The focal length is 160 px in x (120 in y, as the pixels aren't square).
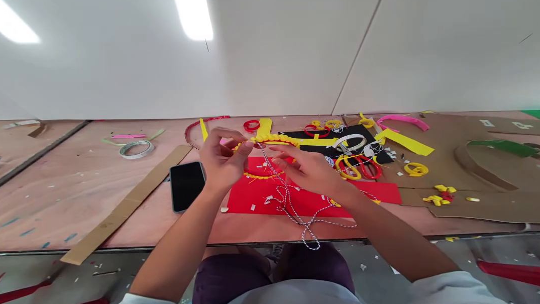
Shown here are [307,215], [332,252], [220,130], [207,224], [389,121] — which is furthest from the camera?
[389,121]

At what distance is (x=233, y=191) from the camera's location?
0.38 metres

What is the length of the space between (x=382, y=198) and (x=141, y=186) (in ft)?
1.93

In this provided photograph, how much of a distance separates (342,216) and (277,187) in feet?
0.53

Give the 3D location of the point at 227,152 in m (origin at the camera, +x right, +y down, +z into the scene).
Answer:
(-0.073, 0.001, 0.272)

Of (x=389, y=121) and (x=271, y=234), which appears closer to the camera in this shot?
(x=271, y=234)

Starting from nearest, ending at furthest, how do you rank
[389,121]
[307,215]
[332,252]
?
[307,215] → [332,252] → [389,121]

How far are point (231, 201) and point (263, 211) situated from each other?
0.08m

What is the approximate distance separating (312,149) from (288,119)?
21.1 cm

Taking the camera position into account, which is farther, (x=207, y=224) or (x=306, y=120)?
(x=306, y=120)

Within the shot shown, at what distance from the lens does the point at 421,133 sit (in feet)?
1.91

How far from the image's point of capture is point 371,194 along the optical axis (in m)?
0.38

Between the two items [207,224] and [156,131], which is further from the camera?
[156,131]

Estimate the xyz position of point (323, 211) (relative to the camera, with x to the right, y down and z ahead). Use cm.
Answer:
(11.7, 17.3, 34.1)

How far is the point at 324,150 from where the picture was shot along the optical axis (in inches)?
19.77

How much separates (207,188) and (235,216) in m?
0.14

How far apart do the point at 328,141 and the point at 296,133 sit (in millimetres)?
114

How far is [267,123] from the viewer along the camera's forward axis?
614 millimetres

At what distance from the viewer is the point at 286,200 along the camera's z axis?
1.186 feet

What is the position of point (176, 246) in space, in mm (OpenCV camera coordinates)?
(-142, 189, 229)

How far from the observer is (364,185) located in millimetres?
398

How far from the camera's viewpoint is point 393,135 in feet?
1.79

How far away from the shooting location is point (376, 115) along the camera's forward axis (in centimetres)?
70.2
